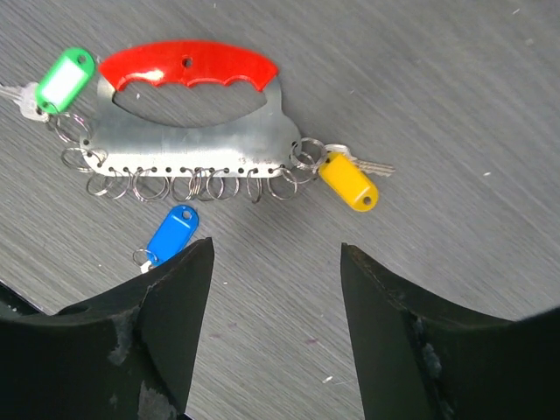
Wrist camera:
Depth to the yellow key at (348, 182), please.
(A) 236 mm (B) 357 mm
(A)
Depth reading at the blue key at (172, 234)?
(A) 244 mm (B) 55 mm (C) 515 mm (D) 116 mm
(A)
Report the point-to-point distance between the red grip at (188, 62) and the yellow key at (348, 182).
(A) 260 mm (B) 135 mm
(B)
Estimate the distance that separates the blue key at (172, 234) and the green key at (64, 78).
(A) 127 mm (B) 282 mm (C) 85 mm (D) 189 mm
(A)
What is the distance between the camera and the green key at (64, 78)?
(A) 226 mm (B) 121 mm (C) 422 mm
(A)
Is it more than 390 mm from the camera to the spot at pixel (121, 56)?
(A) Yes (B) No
(B)
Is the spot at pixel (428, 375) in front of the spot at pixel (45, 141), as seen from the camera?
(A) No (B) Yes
(B)
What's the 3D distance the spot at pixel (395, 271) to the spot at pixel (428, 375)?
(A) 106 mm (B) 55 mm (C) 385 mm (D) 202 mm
(D)
